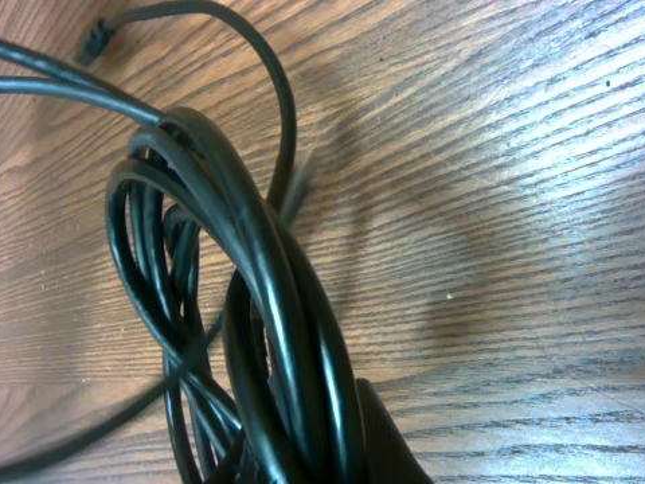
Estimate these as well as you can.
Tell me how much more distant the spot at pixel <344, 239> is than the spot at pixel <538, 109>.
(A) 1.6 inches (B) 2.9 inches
A

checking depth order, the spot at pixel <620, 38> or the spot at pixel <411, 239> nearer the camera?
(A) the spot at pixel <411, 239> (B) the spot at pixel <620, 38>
B

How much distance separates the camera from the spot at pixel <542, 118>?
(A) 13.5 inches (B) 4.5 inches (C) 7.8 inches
B

